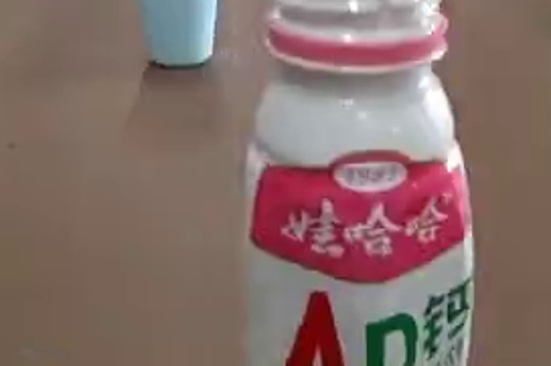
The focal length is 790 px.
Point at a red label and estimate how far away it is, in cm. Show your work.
Location: (371, 217)
Edges: (254, 218), (468, 218)
Apparent size = 468 - 254 = 214 px
Actual size ≈ 5.0 cm
Depth = focal length * actual size / apparent size = 790 * 5.0 / 214 = 18.5 cm
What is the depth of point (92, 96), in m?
0.620
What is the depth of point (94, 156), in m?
0.524
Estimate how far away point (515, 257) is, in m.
0.425
